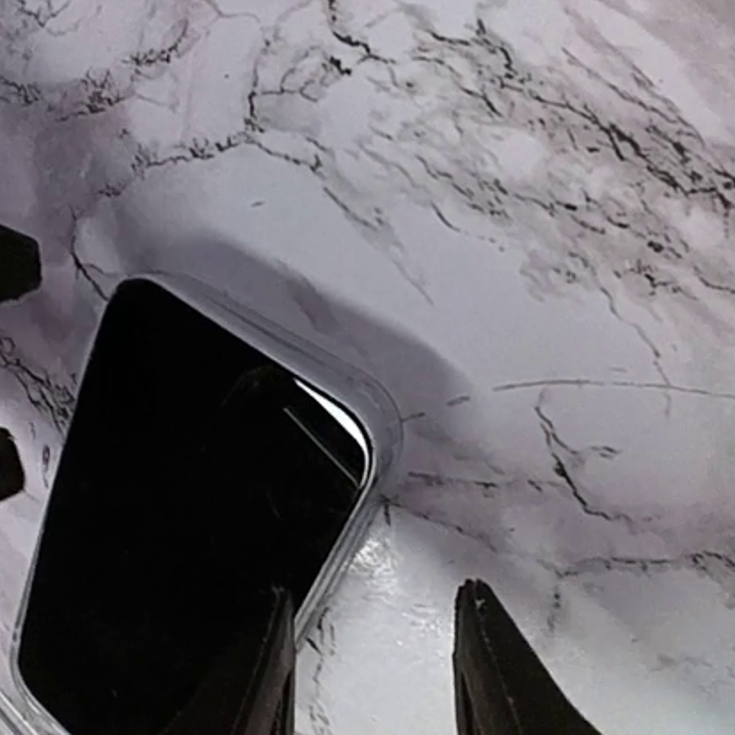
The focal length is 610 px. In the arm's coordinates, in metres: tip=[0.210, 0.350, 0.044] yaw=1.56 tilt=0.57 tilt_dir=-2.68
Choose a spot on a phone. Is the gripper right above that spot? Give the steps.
Phone: pixel (215, 485)
Spot straight below the gripper: (417, 550)
Offset right in the picture ≈ -0.039 m
Offset up in the picture ≈ 0.017 m
Picture right, in the arm's axes = (cos(yaw), sin(yaw)) = (cos(1.56), sin(1.56)) = (0.011, 1.000)
Picture up, in the arm's axes = (-sin(yaw), cos(yaw)) = (-1.000, 0.011)
Move = offset right × picture right + offset up × picture up = -0.039 × (0.011, 1.000) + 0.017 × (-1.000, 0.011) = (-0.017, -0.039) m
New position = tip + move = (0.210, 0.350) + (-0.017, -0.039) = (0.193, 0.311) m
Distance to move = √((-0.017)² + (-0.039)²) = 0.043 m
Lined up (within 0.02 m)? 0.043 ≥ 0.02, so no
